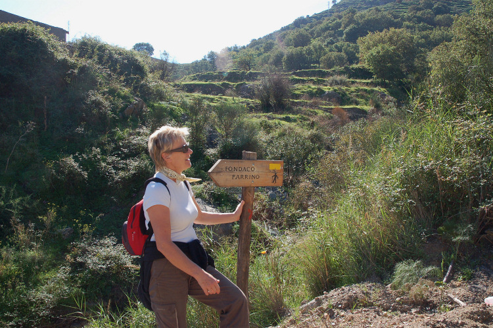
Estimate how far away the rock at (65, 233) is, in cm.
721.9
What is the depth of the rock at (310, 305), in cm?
294.3
